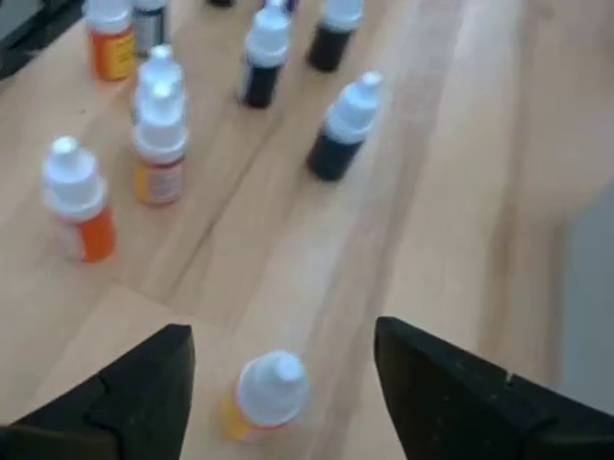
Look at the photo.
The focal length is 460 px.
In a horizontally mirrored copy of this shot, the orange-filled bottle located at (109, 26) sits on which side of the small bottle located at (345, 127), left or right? right
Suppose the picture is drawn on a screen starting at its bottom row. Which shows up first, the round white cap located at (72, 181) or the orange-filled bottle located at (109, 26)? the round white cap
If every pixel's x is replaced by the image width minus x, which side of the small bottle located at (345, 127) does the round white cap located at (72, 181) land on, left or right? right
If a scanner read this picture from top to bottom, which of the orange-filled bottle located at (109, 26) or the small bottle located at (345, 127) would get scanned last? the small bottle
